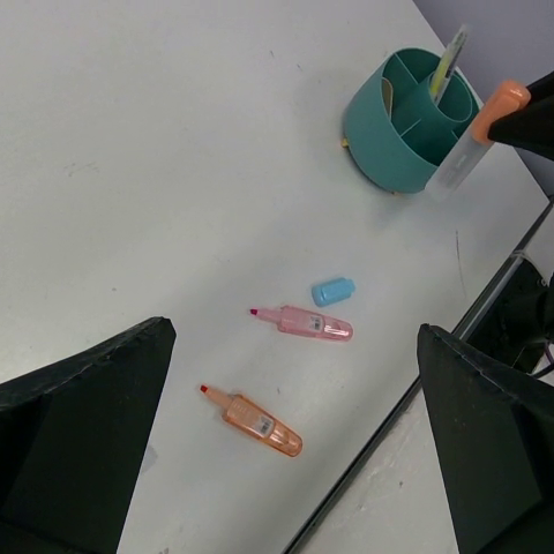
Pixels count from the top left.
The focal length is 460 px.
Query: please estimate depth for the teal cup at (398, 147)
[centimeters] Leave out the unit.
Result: 47.1
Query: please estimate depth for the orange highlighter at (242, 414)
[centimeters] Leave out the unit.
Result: 41.1
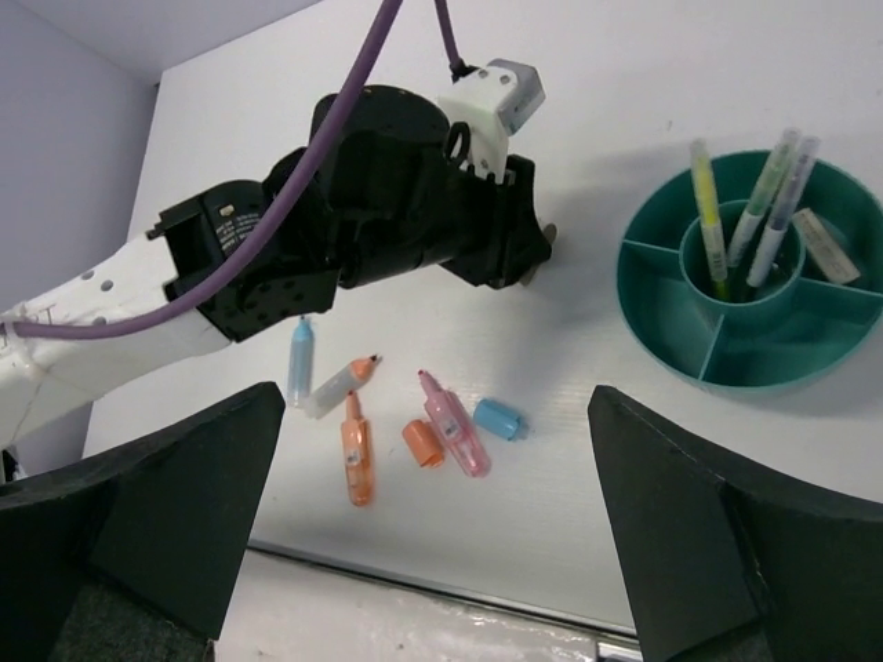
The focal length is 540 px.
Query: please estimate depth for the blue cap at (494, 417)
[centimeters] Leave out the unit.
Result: 46.3
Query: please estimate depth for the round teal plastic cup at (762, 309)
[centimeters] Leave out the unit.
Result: 30.5
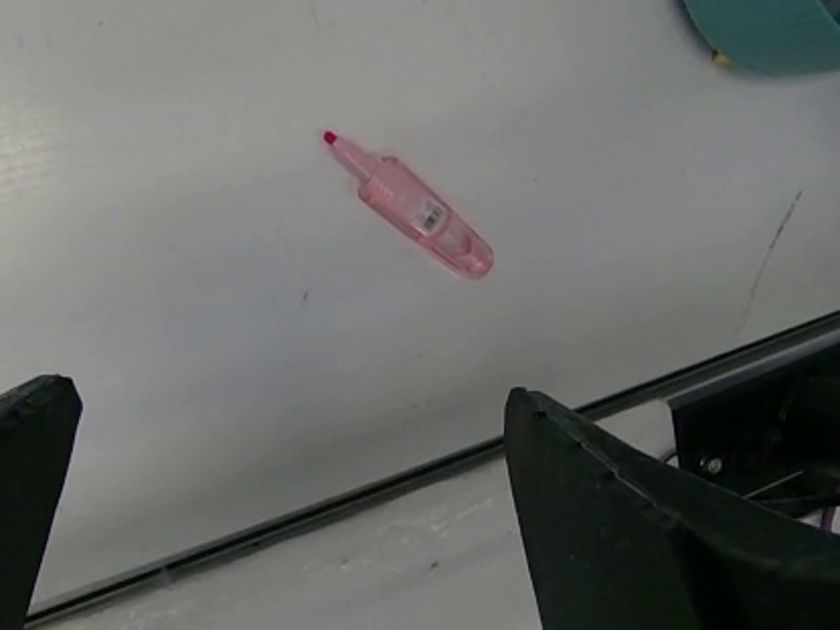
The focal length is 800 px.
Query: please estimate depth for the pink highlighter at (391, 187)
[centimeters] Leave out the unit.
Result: 40.3
